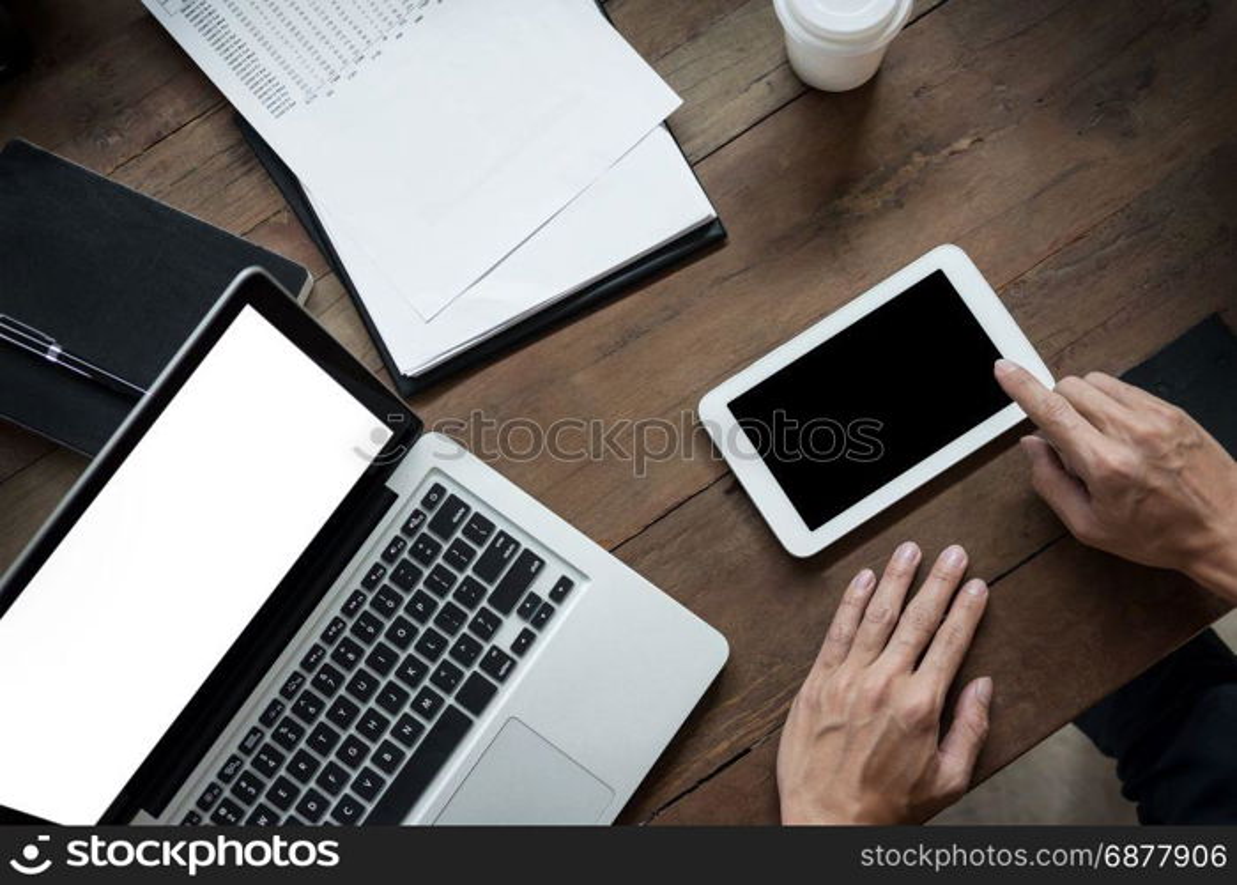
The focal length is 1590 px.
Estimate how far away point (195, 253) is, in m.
0.982
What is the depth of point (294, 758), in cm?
93.4
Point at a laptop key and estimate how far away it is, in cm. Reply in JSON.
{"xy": [422, 767], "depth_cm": 93.6}
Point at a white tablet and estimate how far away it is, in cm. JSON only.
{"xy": [869, 399], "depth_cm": 95.1}
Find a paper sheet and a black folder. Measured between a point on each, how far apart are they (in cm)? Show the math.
Paper sheet: pixel (545, 257), depth ≈ 97.5 cm
Black folder: pixel (505, 337), depth ≈ 98.4 cm
Difference across the image ≈ 5.5 cm
Depth difference = 98.4 - 97.5 = 0.9 cm
Straight-line distance = √(difference across the image² + depth difference²) = √(5.5² + 0.9²) = 5.6 cm
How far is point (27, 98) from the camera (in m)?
1.014
